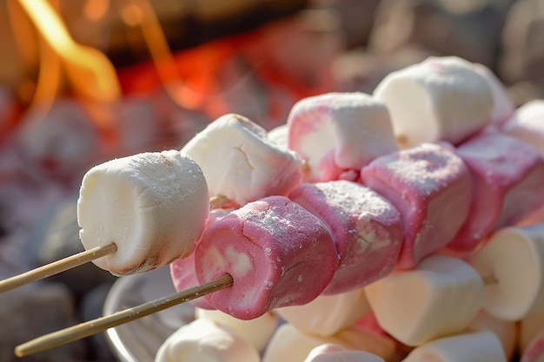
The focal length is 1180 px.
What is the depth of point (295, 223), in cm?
25.1
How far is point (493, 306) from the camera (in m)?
0.312
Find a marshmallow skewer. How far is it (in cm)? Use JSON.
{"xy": [119, 318], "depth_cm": 23.4}
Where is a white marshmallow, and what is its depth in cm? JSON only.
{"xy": [143, 209], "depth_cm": 24.1}
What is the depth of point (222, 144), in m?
0.271
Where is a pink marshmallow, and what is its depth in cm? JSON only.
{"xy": [266, 257], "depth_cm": 24.3}
